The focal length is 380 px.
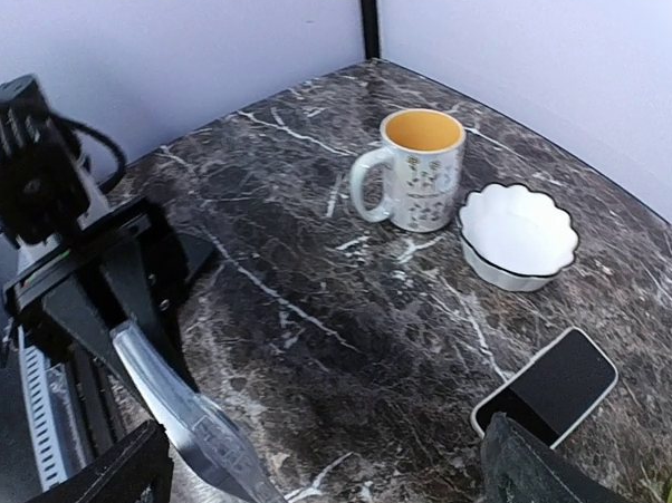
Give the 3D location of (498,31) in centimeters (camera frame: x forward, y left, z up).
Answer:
(54.1, -28.0, 37.5)

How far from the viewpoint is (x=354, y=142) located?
57.9cm

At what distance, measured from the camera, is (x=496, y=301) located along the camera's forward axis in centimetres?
37.4

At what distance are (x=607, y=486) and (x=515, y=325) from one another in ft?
0.617

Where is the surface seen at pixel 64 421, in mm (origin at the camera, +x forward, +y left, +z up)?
(314, 294, -184)

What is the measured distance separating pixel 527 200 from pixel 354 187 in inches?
8.33

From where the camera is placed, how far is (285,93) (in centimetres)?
72.1

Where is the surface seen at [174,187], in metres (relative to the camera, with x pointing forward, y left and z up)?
(0.553, 0.250, 0.099)

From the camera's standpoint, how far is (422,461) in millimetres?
281

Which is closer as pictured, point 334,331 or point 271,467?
point 271,467

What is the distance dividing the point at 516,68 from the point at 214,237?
1.822 feet

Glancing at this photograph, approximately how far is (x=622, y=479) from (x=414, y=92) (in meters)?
0.681

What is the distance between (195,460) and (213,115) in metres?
0.744

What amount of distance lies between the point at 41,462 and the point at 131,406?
0.135 m

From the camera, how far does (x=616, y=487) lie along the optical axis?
0.755 feet

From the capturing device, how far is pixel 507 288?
37.3cm

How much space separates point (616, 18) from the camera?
0.357 m

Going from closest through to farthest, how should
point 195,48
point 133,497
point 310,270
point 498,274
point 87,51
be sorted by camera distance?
point 133,497 < point 498,274 < point 310,270 < point 87,51 < point 195,48

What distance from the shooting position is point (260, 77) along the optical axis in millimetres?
736

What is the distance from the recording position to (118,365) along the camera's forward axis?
0.443 ft

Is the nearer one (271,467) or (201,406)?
(201,406)

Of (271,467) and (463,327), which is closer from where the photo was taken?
(271,467)

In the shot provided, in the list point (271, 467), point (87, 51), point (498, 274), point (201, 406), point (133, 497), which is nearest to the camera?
point (133, 497)
